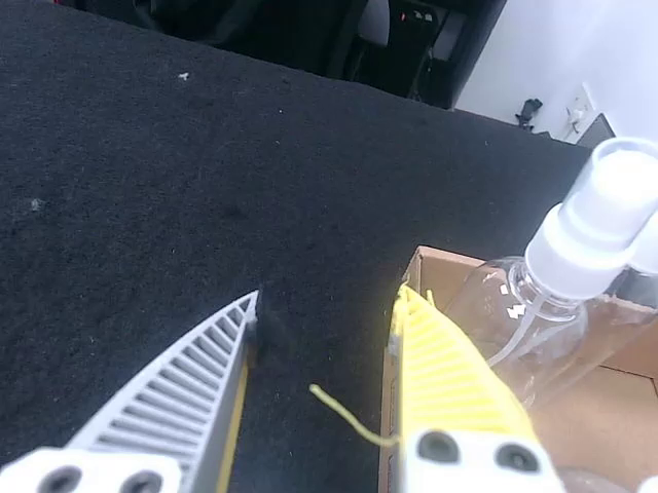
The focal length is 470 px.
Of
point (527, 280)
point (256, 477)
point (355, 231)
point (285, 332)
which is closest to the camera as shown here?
point (527, 280)

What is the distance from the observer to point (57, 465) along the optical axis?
0.067 metres

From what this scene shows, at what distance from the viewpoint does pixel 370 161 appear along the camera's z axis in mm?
335

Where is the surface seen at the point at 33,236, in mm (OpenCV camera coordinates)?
(-142, -1, 235)

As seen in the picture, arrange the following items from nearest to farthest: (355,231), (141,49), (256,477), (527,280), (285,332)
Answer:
(527,280) < (256,477) < (285,332) < (355,231) < (141,49)

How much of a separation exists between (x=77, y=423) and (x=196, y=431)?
132mm

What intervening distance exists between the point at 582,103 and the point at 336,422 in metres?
1.234

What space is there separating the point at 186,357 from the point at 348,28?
2.021 ft

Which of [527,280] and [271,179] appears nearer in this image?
[527,280]

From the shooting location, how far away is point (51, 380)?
19.3 cm

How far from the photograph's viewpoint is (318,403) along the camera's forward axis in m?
0.211

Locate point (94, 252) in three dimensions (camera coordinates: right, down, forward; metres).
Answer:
(-0.113, 0.007, 0.237)

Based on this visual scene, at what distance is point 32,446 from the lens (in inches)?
6.92

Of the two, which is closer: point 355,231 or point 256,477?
point 256,477

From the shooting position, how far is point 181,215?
0.265 metres

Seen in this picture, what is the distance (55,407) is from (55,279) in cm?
6.3

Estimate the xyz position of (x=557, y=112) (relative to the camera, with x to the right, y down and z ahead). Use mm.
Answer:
(651, -341, 1266)

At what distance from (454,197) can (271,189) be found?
13.1 cm

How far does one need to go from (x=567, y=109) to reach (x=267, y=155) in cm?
117.1

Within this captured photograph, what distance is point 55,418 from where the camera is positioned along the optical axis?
0.184m

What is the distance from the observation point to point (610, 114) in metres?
1.052

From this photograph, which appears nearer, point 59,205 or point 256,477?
point 256,477

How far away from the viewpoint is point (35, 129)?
28.3cm
